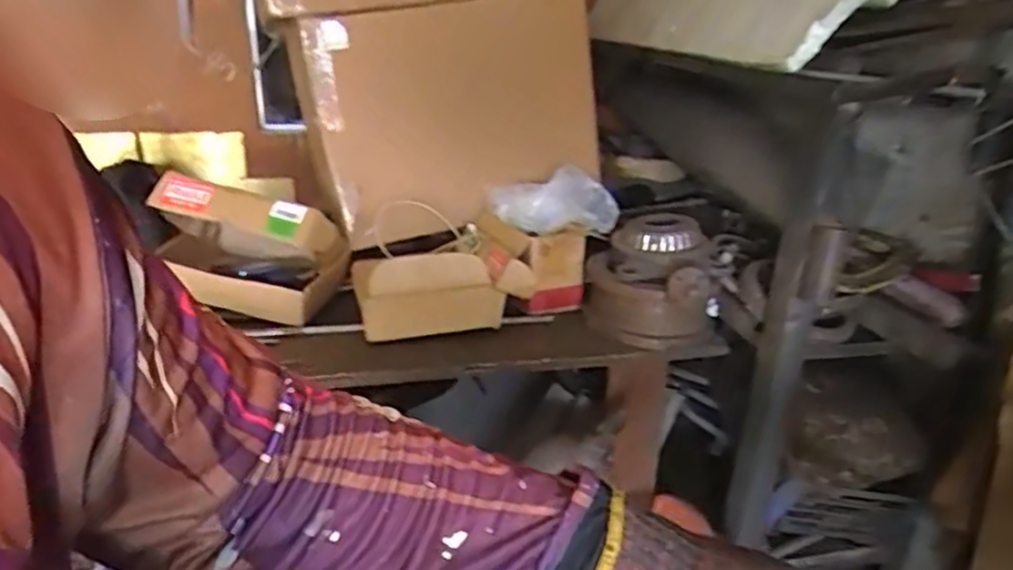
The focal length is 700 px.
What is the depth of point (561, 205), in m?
1.257
